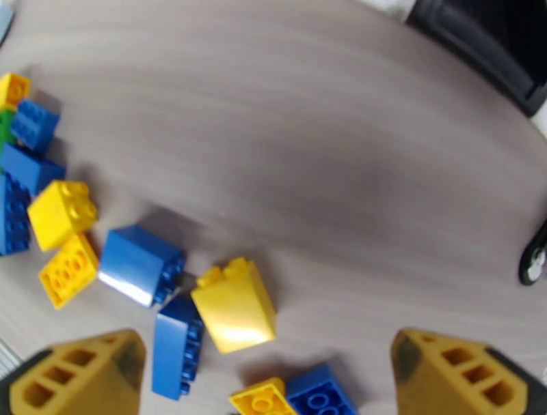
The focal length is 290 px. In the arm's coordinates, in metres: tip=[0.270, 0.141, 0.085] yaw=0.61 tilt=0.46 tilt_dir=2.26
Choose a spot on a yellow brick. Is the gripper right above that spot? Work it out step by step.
Yellow brick: pixel (230, 297)
Where the gripper would land: (281, 289)
Error right in the picture ≈ -0.025 m
Error up in the picture ≈ 0.005 m, after correcting for the viewing angle (in raw pixels, the point is below the landing spot)
Picture right, in the arm's axes = (cos(yaw), sin(yaw)) = (cos(0.61), sin(0.61)) = (0.820, 0.573)
Picture up, in the arm's axes = (-sin(yaw), cos(yaw)) = (-0.573, 0.820)
Move = error right × picture right + error up × picture up = -0.025 × (0.820, 0.573) + 0.005 × (-0.573, 0.820) = (-0.023, -0.010) m
New position = tip + move = (0.270, 0.141) + (-0.023, -0.010) = (0.247, 0.131) m
Distance to move = √((-0.023)² + (-0.010)²) = 0.025 m
Lined up (within 0.02 m)? 0.025 ≥ 0.02, so no
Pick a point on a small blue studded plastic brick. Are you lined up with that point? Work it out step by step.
Small blue studded plastic brick: pixel (141, 264)
Where the gripper would land: (281, 289)
Error right in the picture ≈ -0.072 m
Error up in the picture ≈ 0.020 m
Picture right, in the arm's axes = (cos(yaw), sin(yaw)) = (cos(0.61), sin(0.61)) = (0.820, 0.573)
Picture up, in the arm's axes = (-sin(yaw), cos(yaw)) = (-0.573, 0.820)
Move = error right × picture right + error up × picture up = -0.072 × (0.820, 0.573) + 0.020 × (-0.573, 0.820) = (-0.070, -0.025) m
New position = tip + move = (0.270, 0.141) + (-0.070, -0.025) = (0.200, 0.116) m
Distance to move = √((-0.070)² + (-0.025)²) = 0.074 m
Lined up (within 0.02 m)? 0.074 ≥ 0.02, so no
